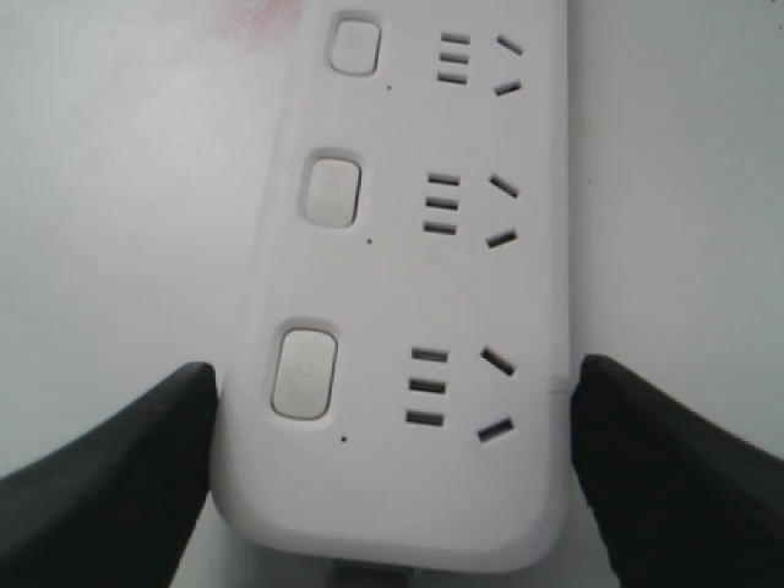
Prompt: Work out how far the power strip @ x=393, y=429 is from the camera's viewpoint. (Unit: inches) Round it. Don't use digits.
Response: four inches

